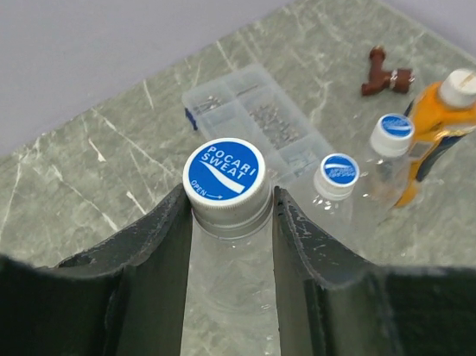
### how far apart the white cap at (459, 89) and the orange bottle at (444, 115)
Use cm. A rough figure will do. Answer in JSON.
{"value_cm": 3}

### Determine whether the white cap at (459, 89) is narrower than 1.4 centimeters. Answer in JSON.
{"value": false}

